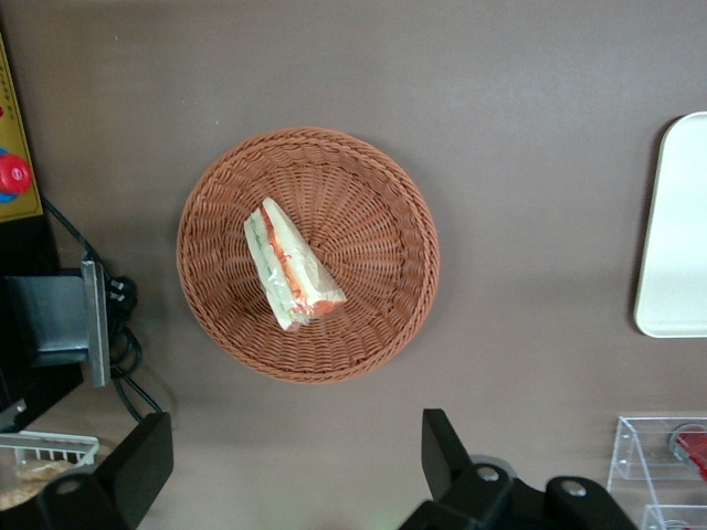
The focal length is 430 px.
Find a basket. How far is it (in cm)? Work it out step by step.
Location: (382, 176)
Edge pixels: (177, 255), (439, 255)
Size in pixels = 439 - 177 = 262 px
Actual size ~ 29.0 cm
Depth = focal length * actual size / size in pixels = 430 * 29.0 / 262 = 47.6 cm
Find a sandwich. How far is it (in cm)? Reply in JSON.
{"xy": [288, 265], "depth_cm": 43.2}
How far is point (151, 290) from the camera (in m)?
0.55
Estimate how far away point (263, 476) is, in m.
0.62
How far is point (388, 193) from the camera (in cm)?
47.6
